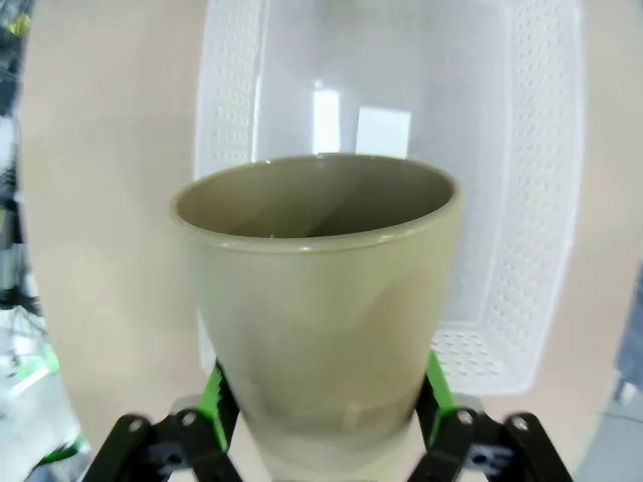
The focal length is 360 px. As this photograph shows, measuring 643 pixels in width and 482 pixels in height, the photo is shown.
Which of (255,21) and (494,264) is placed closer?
(255,21)

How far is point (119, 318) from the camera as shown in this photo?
0.289m

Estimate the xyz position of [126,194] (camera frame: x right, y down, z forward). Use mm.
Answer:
(-159, -46, 258)

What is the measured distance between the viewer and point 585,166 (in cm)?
23.2

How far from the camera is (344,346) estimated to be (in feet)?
0.254

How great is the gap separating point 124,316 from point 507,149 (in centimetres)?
34.2

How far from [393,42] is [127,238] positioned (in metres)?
0.252

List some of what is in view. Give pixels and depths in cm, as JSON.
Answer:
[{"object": "basket", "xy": [541, 201], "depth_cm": 20.7}, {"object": "cup", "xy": [316, 291], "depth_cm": 6.9}]

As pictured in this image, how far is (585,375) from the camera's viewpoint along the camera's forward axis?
28.3 cm

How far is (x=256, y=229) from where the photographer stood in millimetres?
127

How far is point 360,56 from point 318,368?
8.50 inches

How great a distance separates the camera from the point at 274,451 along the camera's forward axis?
0.110m

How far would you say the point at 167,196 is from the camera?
257 mm

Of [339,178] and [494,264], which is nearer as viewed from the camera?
[339,178]

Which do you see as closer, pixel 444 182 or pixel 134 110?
pixel 444 182

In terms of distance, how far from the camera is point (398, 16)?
21.4 cm

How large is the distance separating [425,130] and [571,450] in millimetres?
393

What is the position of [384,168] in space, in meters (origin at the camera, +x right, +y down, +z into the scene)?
(0.020, -0.028, 0.118)
